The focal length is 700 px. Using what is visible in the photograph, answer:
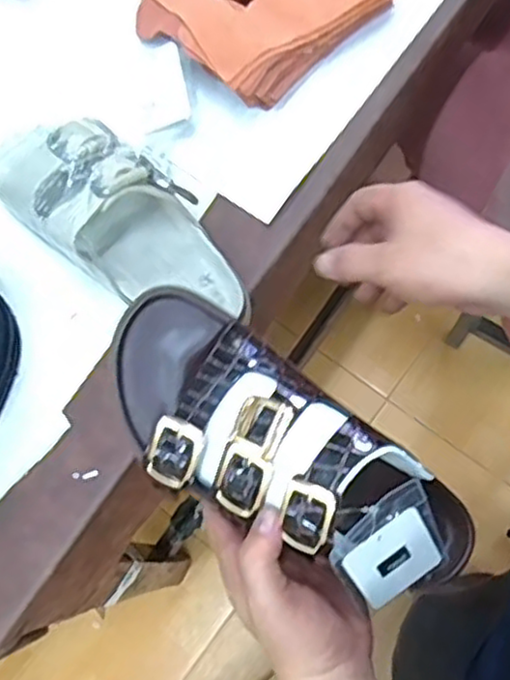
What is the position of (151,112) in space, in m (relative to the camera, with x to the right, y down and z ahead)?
(-0.082, -0.182, 0.580)

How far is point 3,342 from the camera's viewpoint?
52.8 centimetres

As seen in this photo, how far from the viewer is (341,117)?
0.564 meters

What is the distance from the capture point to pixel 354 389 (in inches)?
50.28

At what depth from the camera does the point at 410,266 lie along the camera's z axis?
1.285 ft

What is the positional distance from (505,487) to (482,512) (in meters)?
0.059

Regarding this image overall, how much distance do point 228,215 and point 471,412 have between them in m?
0.792

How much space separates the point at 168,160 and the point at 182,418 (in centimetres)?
26.4

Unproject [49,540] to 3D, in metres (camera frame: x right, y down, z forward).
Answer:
(-0.149, 0.147, 0.519)

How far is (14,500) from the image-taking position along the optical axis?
522mm

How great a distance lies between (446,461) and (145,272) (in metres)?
0.850

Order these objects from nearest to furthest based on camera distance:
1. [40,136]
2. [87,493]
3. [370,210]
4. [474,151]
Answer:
[370,210]
[87,493]
[40,136]
[474,151]

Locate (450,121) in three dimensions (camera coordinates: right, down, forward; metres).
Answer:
(0.220, -0.244, 0.778)

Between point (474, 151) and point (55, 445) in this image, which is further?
point (474, 151)

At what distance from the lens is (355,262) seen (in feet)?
1.371

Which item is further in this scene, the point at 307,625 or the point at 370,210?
the point at 370,210

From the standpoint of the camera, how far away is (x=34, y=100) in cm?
62.5

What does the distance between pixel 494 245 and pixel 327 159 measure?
0.744 ft

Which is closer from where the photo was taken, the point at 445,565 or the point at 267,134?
the point at 445,565

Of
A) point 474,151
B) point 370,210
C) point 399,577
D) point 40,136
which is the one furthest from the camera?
point 474,151

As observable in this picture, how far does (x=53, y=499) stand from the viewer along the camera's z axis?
20.28 inches

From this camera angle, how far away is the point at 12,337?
21.37 inches

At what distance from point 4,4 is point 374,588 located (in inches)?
23.06
